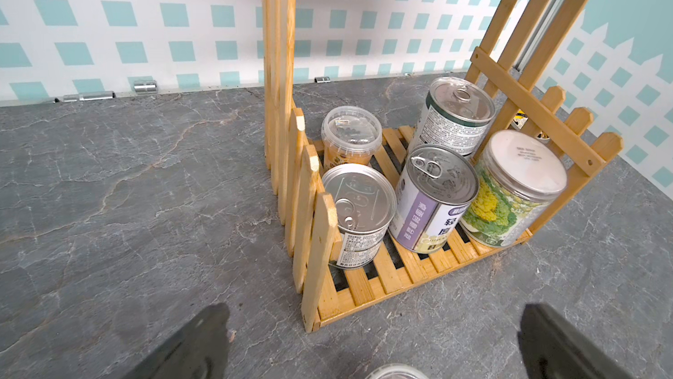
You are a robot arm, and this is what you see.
Give the lateral move that would center the gripper on the jar at (521, 170). [m] Leave out the unit. Positive means right.
Answer:
0.15
By how much should the gripper move forward to bring its tips level with the jar at (521, 170)? [m] Leave out the unit.
Answer:
0.20
